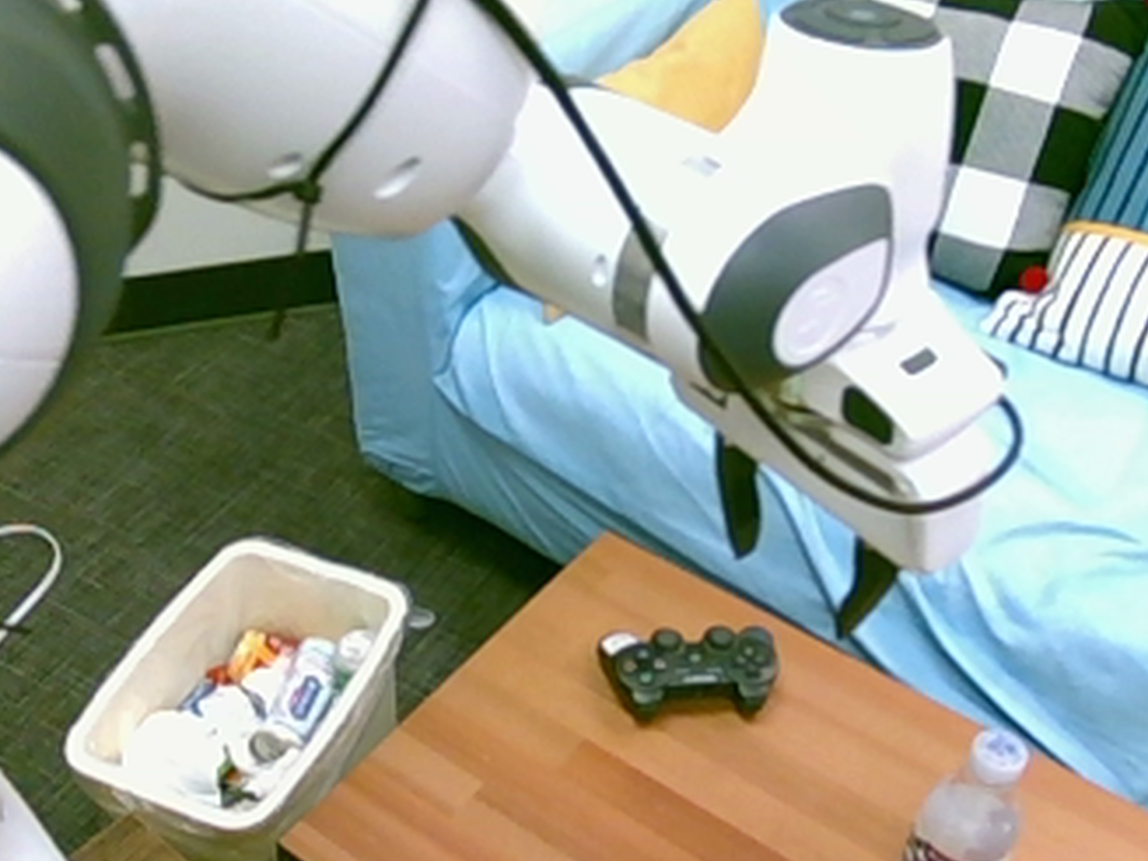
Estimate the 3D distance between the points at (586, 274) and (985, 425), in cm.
21.5
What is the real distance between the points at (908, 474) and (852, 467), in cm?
5.0
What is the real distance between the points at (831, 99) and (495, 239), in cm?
15.1
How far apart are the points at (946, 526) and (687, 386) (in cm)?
18.8
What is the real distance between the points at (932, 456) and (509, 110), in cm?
33.9
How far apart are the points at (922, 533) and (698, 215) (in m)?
0.215
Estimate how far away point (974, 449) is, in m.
0.643
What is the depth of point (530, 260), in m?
0.597
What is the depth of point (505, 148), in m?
0.380
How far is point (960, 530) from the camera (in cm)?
66.3
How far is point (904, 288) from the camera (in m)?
0.620
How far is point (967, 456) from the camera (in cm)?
64.1
